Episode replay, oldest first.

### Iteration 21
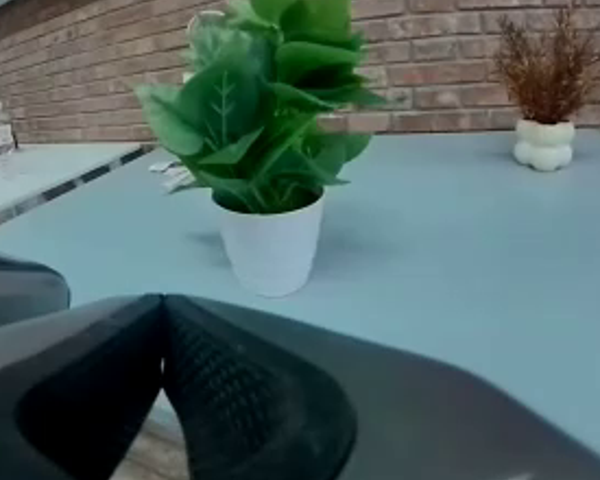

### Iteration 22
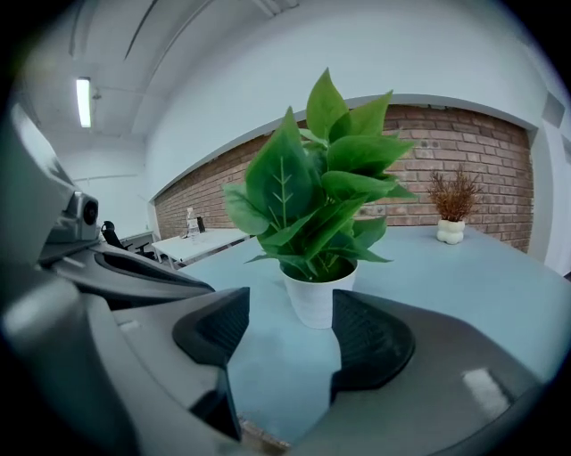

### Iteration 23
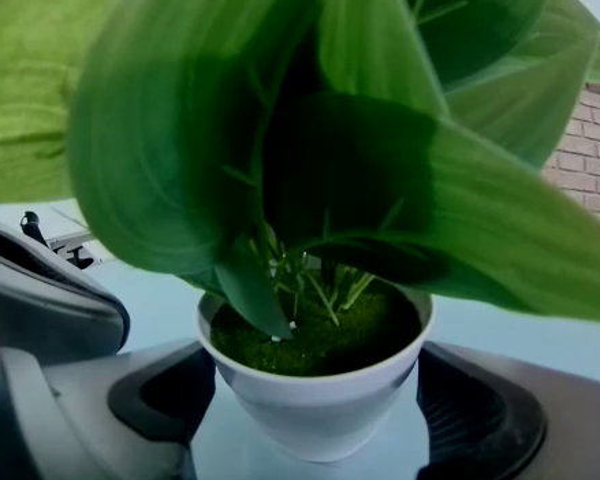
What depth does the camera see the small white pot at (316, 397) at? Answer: 2.6 in
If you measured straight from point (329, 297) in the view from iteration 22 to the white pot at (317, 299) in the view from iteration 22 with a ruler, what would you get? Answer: 0.6 in
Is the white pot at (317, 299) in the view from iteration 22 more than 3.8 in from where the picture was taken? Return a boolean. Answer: True
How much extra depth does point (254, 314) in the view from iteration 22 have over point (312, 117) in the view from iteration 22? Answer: 3.1 in
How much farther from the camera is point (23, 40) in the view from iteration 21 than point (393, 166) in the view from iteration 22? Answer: 10.6 in
